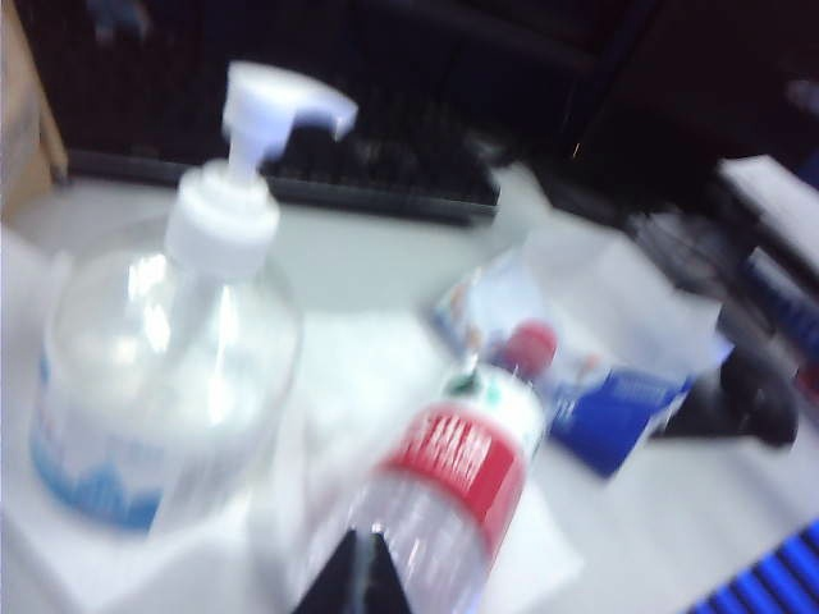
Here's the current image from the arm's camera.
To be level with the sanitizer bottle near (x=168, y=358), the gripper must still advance 3.2 in.
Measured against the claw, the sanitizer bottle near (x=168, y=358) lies left.
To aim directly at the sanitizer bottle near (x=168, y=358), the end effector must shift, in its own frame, down.
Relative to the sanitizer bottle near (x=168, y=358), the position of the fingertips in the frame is lower.
